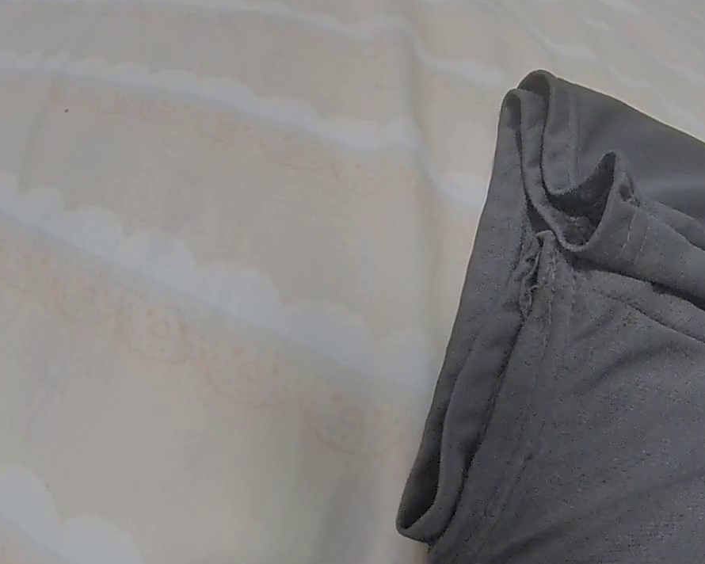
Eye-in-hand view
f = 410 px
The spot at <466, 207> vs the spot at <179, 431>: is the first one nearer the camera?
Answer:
no
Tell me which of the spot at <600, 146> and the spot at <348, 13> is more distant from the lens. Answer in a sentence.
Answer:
I'd go with the spot at <348, 13>.
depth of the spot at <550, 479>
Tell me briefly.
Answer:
3.4 inches from the camera.
